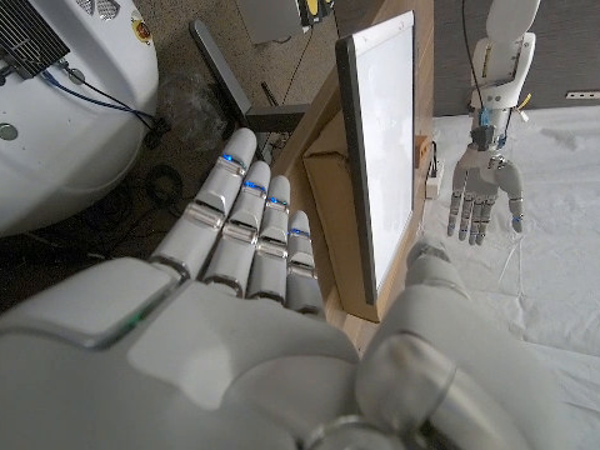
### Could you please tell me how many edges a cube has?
A cube has 12 edges.

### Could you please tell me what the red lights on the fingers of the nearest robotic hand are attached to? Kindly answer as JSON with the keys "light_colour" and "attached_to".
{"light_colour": "blue, not red", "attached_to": "the finger segments near the tips"}

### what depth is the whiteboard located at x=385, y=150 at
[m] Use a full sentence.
Seen from the camera, the whiteboard located at x=385, y=150 lies at a depth of 0.311 meters.

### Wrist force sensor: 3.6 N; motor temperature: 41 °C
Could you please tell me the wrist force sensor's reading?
The wrist force sensor reads 3.6 N.

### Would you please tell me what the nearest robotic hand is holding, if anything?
Nothing that can be seen

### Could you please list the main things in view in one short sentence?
I can see two robotic hands, an upright panel with a white face, a piece of cardboard, a white sheet, some cables and a large white rounded object.

